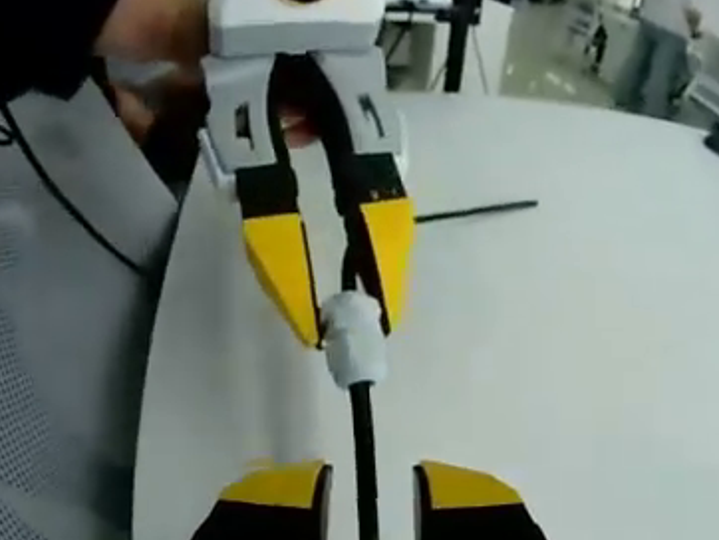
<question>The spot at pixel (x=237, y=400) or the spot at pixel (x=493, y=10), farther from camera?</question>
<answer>the spot at pixel (x=493, y=10)</answer>
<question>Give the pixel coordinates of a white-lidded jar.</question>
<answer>not in this picture</answer>
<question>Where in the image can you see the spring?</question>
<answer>not in this picture</answer>
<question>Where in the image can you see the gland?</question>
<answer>(x=350, y=330)</answer>
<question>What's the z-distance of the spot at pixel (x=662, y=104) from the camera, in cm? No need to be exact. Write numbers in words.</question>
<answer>two hundred fifty centimetres</answer>
